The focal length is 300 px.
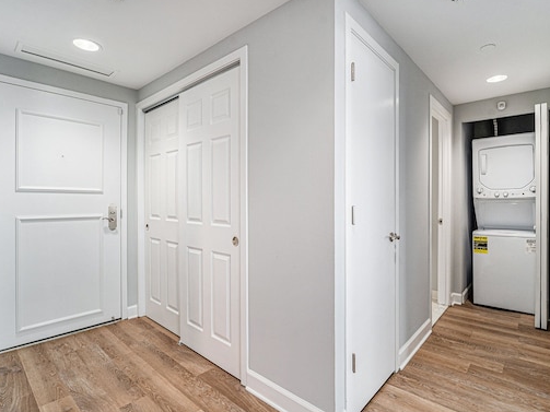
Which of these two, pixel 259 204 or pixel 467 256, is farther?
pixel 467 256

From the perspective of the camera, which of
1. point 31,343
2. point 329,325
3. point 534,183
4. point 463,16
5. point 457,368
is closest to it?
point 329,325

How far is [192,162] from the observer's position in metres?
2.41

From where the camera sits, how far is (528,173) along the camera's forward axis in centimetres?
323

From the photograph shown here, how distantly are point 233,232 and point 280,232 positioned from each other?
1.46 ft

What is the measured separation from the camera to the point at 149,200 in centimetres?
310

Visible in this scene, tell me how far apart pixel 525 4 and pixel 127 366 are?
3436mm

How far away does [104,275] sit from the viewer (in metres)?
2.92

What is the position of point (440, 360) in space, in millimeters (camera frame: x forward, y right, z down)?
(2268, 1256, 1169)

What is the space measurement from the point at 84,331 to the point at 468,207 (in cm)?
443

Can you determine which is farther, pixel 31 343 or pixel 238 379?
pixel 31 343

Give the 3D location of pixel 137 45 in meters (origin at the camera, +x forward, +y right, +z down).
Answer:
(2.23, -1.02, -1.19)

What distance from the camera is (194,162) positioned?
2398 mm

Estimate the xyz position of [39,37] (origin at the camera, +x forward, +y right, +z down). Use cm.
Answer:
(212, -163, -117)

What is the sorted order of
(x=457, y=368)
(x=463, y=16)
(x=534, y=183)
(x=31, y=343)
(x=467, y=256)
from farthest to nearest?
(x=467, y=256), (x=534, y=183), (x=31, y=343), (x=457, y=368), (x=463, y=16)

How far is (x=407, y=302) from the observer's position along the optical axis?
2310 mm

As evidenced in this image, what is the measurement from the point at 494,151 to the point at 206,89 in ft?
10.8

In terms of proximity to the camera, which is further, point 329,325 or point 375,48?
point 375,48

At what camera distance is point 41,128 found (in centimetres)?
258

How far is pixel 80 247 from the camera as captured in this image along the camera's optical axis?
2.77m

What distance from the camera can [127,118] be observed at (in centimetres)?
307

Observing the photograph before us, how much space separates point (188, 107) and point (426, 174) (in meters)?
2.13

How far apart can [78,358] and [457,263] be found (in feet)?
12.7
